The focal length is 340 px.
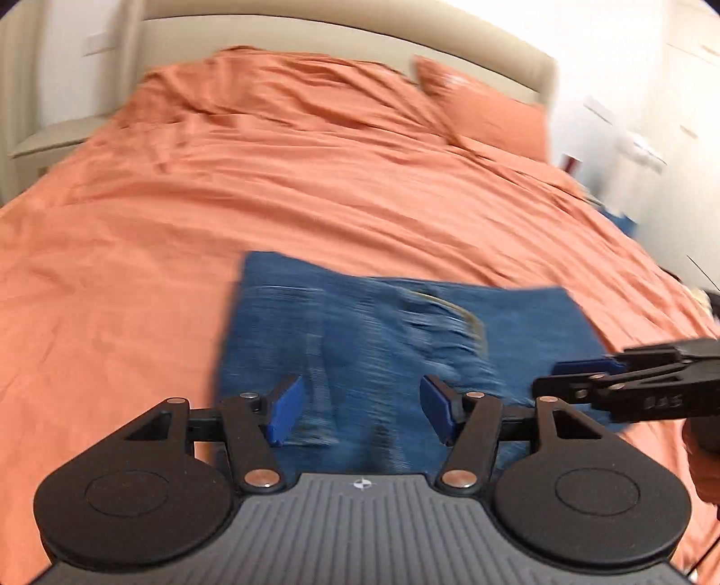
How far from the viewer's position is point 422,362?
242mm

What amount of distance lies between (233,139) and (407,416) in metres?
0.635

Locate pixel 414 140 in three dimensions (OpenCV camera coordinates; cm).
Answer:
(15.4, -45.5, 85.8)

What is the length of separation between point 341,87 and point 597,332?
0.894m

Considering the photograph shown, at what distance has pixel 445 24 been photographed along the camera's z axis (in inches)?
39.94

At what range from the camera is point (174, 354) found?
23.7 centimetres

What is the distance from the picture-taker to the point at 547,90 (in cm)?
126.6

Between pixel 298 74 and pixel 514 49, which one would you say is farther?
pixel 514 49

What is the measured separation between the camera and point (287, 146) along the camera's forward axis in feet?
1.933

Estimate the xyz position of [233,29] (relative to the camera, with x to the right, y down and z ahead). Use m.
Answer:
(-0.459, -0.979, 0.842)

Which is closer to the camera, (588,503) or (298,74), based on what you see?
(588,503)

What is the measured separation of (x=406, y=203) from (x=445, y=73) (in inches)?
35.56

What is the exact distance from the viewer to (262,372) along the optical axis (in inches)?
8.14

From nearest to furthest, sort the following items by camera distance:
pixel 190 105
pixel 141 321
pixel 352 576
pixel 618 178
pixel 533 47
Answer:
1. pixel 352 576
2. pixel 141 321
3. pixel 190 105
4. pixel 533 47
5. pixel 618 178

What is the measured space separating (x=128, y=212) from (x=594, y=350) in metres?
0.635

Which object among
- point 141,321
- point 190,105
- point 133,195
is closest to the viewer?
point 141,321

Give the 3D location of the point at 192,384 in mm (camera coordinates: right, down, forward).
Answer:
(-126, 62, 222)

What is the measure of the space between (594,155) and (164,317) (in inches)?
99.60

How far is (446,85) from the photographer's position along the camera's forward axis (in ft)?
3.423

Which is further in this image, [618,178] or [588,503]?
[618,178]

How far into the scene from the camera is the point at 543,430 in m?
0.073

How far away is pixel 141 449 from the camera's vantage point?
61mm

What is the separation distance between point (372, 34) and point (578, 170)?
162.7cm
